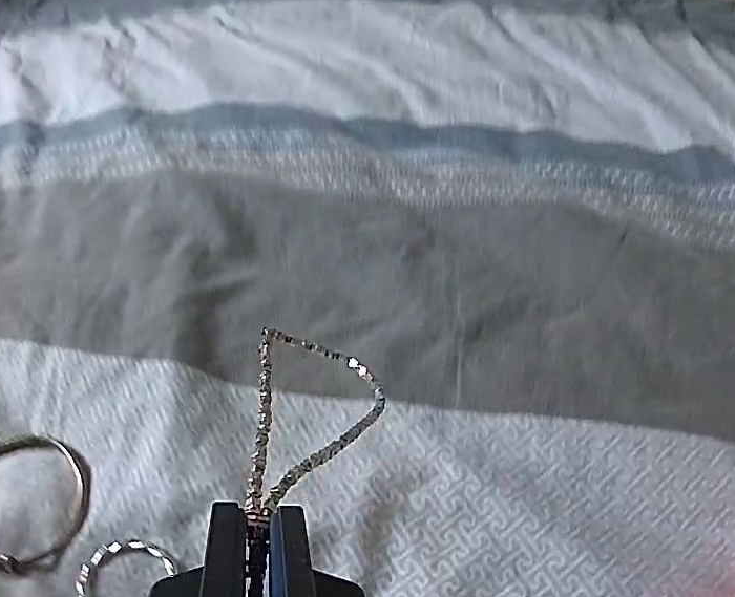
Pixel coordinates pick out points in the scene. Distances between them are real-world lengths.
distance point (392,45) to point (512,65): 4.6 inches
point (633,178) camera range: 15.7 inches
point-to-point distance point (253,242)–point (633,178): 9.8 inches
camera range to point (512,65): 21.6 inches
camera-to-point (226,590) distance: 3.5 inches
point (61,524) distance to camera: 8.8 inches
